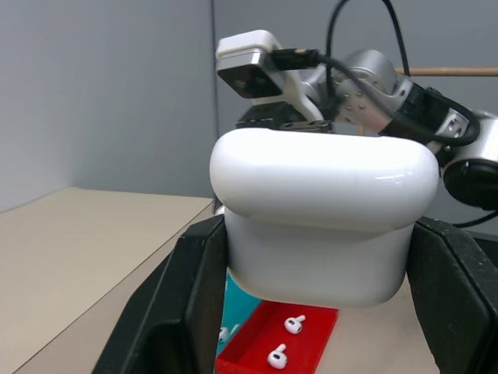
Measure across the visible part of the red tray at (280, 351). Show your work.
True size ≈ 7.8 cm
Endpoints: (236, 333), (316, 366)
Apparent size = √((316 − 236)² + (366 − 333)²) = 87 px
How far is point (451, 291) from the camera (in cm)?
7.0
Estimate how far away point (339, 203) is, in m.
0.075
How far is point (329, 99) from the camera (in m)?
0.310
